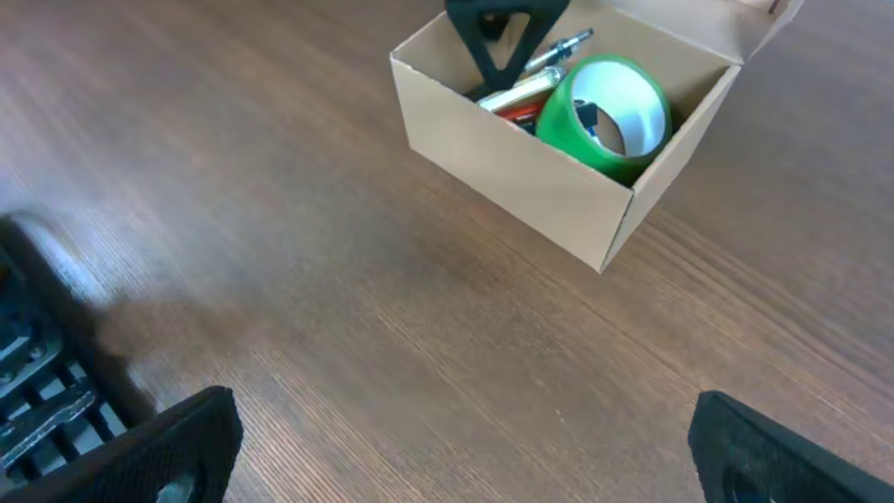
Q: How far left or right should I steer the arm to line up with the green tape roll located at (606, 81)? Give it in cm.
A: In the left-right direction, the green tape roll located at (606, 81) is displaced from the claw by 10.6 cm to the right.
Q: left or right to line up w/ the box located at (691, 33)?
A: The lateral correction needed for the box located at (691, 33) is to the right.
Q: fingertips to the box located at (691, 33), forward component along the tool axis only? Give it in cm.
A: Along the gripper's pointing direction, the box located at (691, 33) lies ahead of the fingertips by 29.0 cm.
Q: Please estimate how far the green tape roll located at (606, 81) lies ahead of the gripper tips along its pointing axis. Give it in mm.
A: Looking down the gripper's axis, the fingertips are behind the green tape roll located at (606, 81) by 313 mm.
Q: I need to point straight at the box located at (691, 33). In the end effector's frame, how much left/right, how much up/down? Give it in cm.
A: In gripper coordinates, pointing the fingers straight at the box located at (691, 33) calls for a shift of 15.6 cm to the right and 6.3 cm up.
